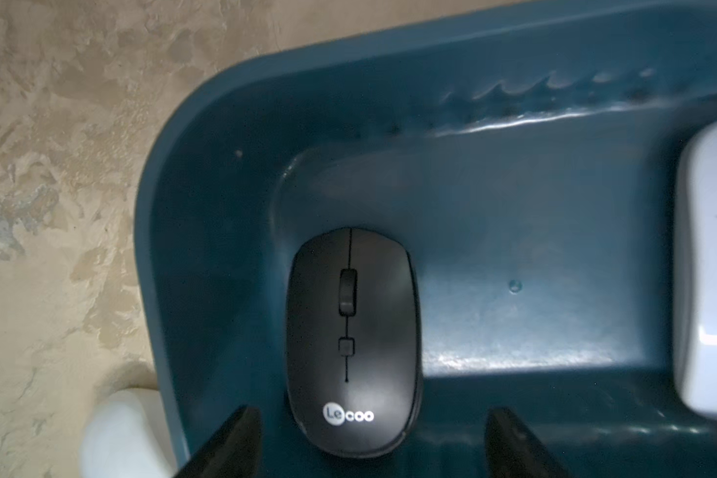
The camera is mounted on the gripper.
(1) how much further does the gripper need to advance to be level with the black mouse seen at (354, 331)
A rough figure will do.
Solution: Around 3 cm forward.
